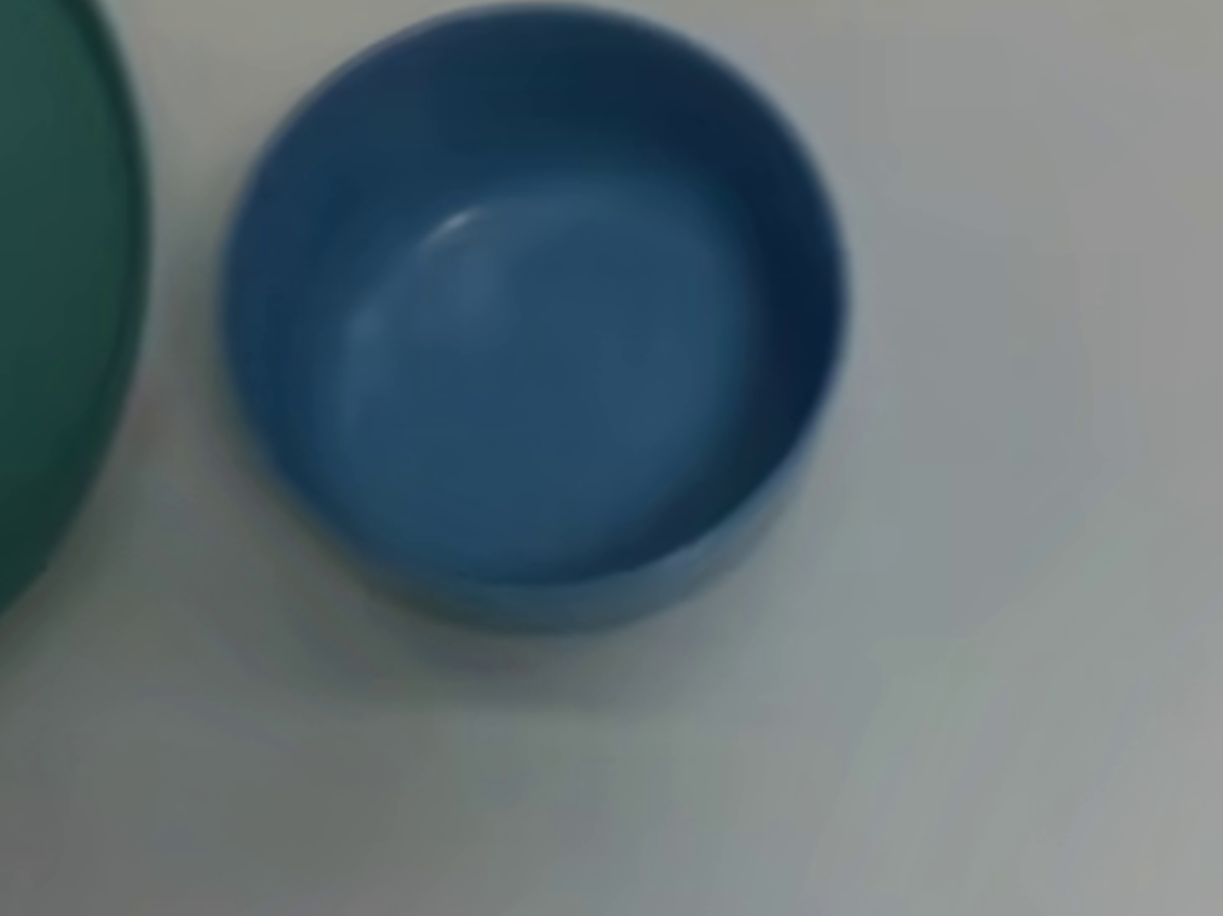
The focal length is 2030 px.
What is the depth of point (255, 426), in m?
0.381
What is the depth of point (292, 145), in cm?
38.8
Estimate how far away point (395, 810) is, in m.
0.399
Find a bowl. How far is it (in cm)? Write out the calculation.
Position in the image: (539, 272)
Edge pixels: (401, 591), (660, 29)
Apparent size = √((660 - 401)² + (591 - 29)²) = 619 px
Real size ≈ 11.9 cm
Depth = focal length × real size / apparent size = 2030 × 11.9 / 619 = 39.0 cm
